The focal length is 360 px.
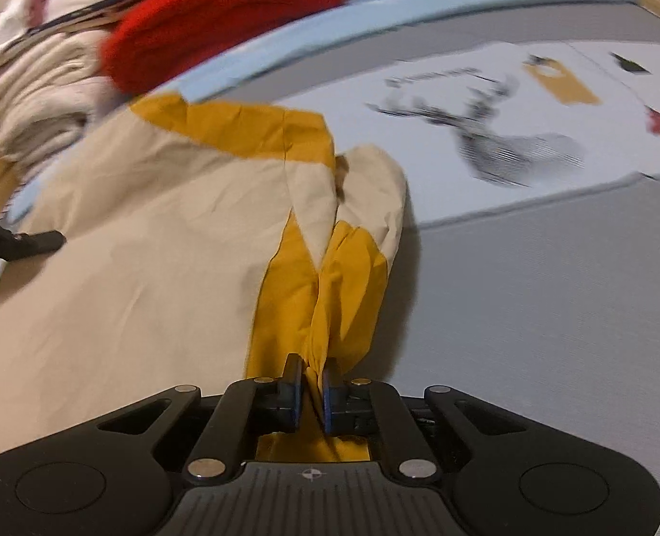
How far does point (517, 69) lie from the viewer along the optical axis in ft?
1.20

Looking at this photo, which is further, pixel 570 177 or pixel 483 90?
pixel 483 90

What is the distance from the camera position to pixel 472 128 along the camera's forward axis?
12.60 inches

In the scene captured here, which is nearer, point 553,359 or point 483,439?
point 483,439

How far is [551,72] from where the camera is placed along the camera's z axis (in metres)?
0.34

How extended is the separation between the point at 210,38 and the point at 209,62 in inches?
2.79

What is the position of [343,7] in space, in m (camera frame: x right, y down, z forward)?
(0.036, -0.559, 0.618)

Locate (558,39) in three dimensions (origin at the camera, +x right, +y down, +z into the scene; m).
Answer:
(0.363, -0.361, 0.391)

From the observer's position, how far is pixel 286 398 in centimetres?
9.4

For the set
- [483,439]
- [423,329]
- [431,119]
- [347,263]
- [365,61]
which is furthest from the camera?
[365,61]

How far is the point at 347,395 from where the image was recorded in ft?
0.32

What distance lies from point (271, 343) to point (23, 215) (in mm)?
1011

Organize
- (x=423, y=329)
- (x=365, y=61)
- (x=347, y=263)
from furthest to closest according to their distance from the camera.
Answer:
(x=365, y=61) > (x=423, y=329) > (x=347, y=263)

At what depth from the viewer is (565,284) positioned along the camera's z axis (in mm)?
202

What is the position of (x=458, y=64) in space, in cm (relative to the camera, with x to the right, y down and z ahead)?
(17.6, -27.6, 40.6)

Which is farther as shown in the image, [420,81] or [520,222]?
[420,81]

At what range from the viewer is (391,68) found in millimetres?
446

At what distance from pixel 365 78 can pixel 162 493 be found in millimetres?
510

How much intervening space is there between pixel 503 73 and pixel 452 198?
0.802 feet

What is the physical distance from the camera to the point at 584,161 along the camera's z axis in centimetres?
25.2

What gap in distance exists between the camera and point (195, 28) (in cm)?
61.4

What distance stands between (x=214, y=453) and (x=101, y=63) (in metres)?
1.01

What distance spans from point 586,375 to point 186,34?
872 mm
